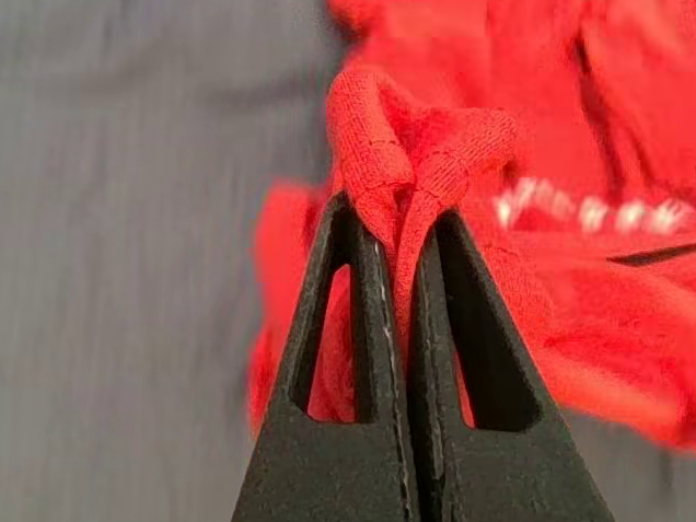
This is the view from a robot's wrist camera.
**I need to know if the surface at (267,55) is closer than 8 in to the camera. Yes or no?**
No.

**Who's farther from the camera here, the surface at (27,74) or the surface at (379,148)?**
The surface at (27,74).

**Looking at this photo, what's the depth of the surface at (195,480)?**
11.5 in.

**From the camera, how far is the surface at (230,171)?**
12.8 in.

